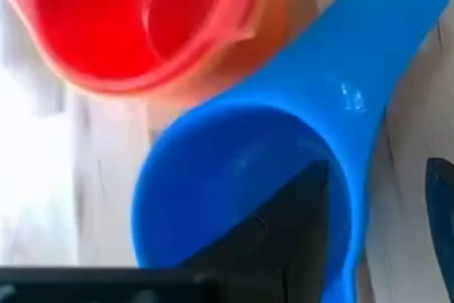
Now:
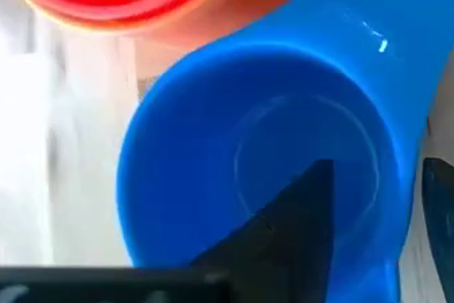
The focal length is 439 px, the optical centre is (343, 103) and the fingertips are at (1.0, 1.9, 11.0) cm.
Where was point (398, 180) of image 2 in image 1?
[351, 205]
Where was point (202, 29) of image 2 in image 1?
[196, 91]
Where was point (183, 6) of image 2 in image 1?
[179, 75]
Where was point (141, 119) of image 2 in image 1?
[150, 165]
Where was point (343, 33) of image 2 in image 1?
[308, 88]
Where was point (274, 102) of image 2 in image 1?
[255, 147]
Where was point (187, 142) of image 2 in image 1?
[187, 183]
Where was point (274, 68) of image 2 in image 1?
[254, 120]
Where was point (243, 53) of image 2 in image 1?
[229, 109]
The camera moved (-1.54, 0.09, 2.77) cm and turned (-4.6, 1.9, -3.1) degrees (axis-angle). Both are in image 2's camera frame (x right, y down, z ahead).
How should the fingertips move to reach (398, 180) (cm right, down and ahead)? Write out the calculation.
Match in image 1: (351, 205)
Lens distortion: small
Without the rotation = (351, 205) rotated by (4.6, -1.9, 3.1) degrees = (332, 168)
Parallax in x = 332 − 398 = -66 px
Pixels from centre = 332 − 343 = -11 px
Depth = (focal length × move right − pixels from centre × move ahead) / parallax = (439 × (-1.54) − (-11) × 2.77) / (-66) = (-676.06 − (-30.47)) / (-66) = -645.59 / (-66) = 9.8 cm
Right of the camera = (x − centre x) × depth / focal length = (398 − 343) × 9.8 / 439 = 1.2 cm
Down from the camera = (y − centre y) × depth / focal length = (180 − 103) × 9.8 / 439 = 1.7 cm
Offset = (right, down, depth) − fingertips = (1.2, 1.7, 9.8) − (1.0, 1.9, 11.0) = (0.2, -0.2, -1.2) cm
Between the fingers? yes
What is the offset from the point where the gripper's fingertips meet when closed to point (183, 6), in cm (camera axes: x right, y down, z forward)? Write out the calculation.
Match in image 1: (179, 75)
Lens distortion: small
Without the rotation = (179, 75) rotated by (4.6, -1.9, 3.1) degrees = (163, 29)
Parallax in y = 29 − 6 = 23 px
Pixels from centre = 29 − 103 = -74 px
Depth = (focal length × move down − pixels from centre × move ahead) / parallax = (439 × 0.09 − (-74) × 2.77) / 23 = (39.51 − (-204.98)) / 23 = 244.49 / 23 = 10.6 cm
Right of the camera = (x − centre x) × depth / focal length = (183 − 343) × 10.6 / 439 = -3.9 cm
Down from the camera = (y − centre y) × depth / focal length = (6 − 103) × 10.6 / 439 = -2.3 cm
Offset = (right, down, depth) − fingertips = (-3.9, -2.3, 10.6) − (1.0, 1.9, 11.0) = (-4.9, -4.2, -0.4) cm
Between the fingers? no
